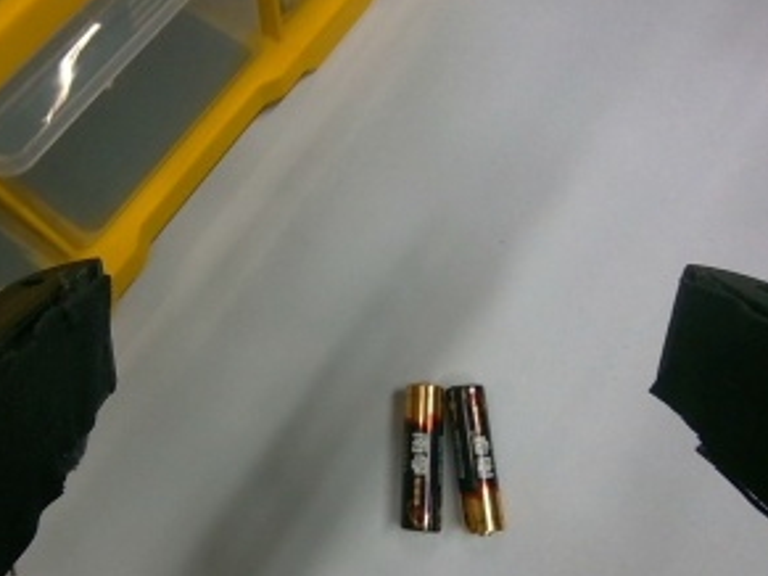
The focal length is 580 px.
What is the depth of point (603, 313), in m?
0.23
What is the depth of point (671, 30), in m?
0.27
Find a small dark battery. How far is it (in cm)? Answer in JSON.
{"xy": [465, 402], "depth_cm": 20.2}
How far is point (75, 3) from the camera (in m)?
0.14
